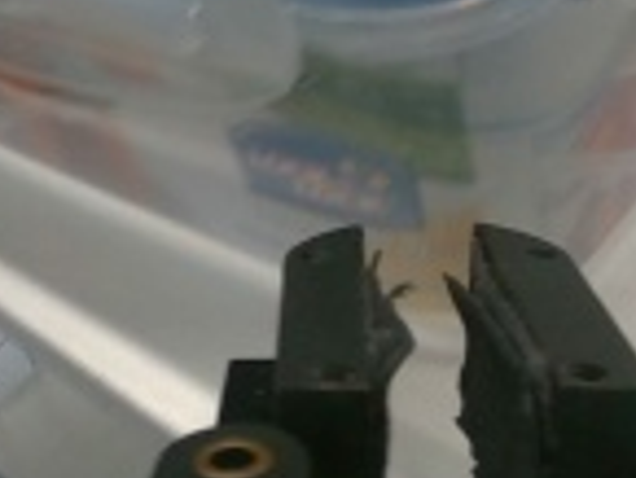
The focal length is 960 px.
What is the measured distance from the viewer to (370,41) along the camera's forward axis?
10.5 cm

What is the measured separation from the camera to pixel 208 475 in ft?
0.223

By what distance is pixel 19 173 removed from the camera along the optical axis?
20.6 centimetres

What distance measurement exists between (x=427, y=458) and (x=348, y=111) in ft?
0.141

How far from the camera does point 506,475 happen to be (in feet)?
0.271

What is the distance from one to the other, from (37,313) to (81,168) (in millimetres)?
34

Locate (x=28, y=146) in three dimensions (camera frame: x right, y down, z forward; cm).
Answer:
(-6.1, -1.9, 20.4)

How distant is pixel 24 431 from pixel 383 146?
1.144 feet

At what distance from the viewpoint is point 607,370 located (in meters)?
0.074

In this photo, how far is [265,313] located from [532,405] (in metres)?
0.083

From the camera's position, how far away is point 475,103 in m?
0.112

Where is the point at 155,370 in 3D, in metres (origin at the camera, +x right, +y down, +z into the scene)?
(-0.025, 0.021, 0.151)

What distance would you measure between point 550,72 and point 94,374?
88 mm

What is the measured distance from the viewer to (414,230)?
0.370ft

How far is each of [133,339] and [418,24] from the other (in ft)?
0.268

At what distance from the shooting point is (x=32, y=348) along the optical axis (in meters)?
0.173

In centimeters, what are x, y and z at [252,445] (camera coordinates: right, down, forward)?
(-0.5, 1.5, 7.1)

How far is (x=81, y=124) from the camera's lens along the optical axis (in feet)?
0.576
